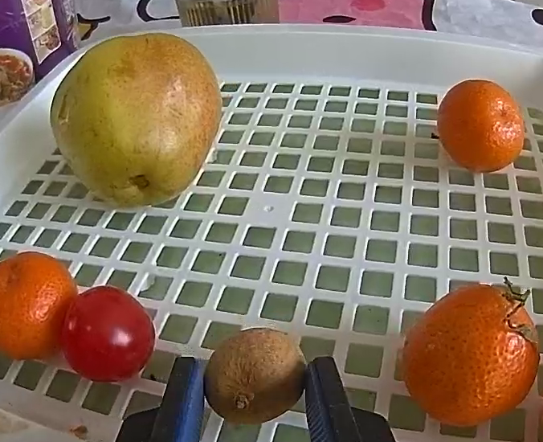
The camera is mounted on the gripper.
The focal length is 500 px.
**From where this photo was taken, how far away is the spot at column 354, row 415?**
0.093 m

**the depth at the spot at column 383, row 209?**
0.193 m

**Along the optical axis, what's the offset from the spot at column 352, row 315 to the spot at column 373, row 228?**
0.027 m

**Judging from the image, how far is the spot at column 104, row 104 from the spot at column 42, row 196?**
0.081 m

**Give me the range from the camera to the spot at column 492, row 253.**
0.170 m

